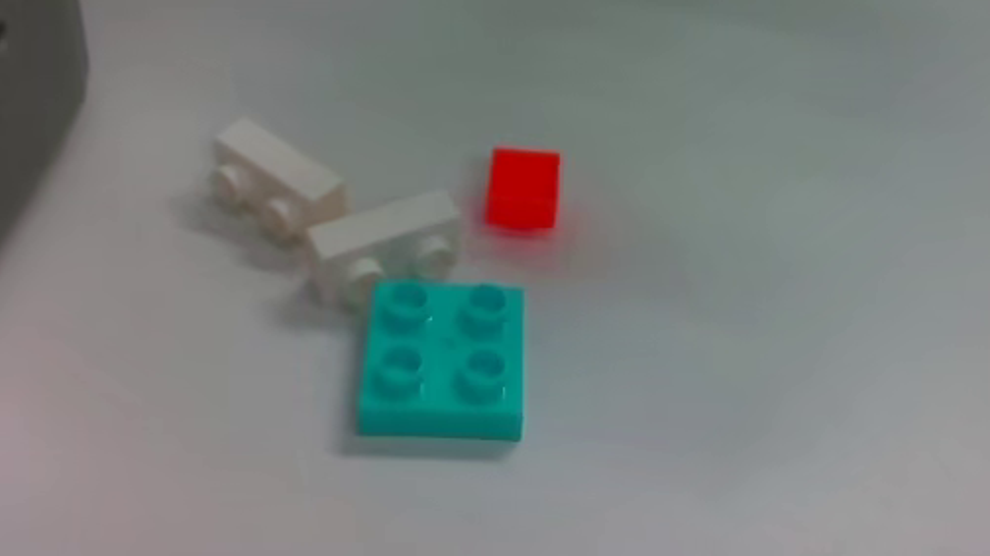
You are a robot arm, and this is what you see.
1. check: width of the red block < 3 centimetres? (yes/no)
yes
